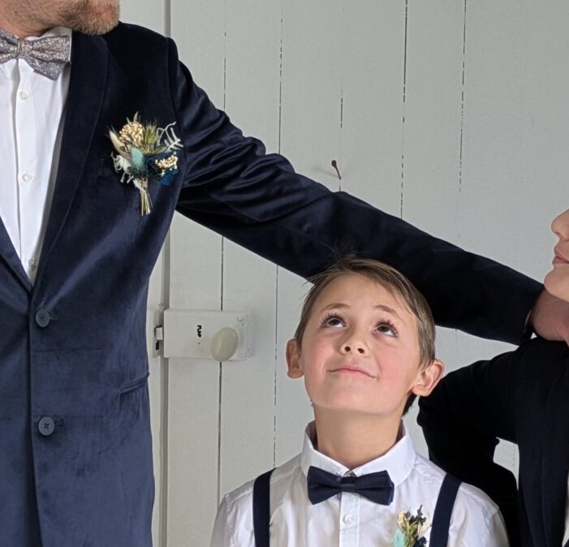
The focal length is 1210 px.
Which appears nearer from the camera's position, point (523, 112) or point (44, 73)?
point (44, 73)

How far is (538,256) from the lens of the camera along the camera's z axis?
2.76 meters

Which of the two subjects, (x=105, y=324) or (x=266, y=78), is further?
(x=266, y=78)

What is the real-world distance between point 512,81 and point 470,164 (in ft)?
0.70

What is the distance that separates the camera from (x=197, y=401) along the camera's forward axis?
9.75 feet

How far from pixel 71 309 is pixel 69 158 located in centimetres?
21

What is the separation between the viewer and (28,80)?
173 cm

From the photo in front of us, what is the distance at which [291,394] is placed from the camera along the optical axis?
2.93 m

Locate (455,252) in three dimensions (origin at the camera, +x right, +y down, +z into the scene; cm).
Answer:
(27, -3, 190)

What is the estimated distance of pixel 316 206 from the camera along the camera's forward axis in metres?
1.99

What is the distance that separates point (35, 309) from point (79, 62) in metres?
0.38

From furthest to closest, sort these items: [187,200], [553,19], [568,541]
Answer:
[553,19] > [187,200] > [568,541]

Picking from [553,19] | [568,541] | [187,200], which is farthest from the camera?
[553,19]

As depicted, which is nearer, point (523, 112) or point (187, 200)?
point (187, 200)

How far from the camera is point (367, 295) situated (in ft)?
5.88

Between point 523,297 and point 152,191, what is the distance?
1.90ft

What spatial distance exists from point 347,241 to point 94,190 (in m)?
0.43

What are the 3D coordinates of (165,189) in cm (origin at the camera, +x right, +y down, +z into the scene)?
(-18, -13, 183)

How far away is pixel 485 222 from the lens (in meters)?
2.78

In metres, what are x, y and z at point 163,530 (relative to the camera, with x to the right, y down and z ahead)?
(-0.30, 0.63, 3.03)

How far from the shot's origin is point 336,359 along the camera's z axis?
1741 mm

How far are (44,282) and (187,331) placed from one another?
1233mm

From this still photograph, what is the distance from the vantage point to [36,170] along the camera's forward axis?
68.2 inches
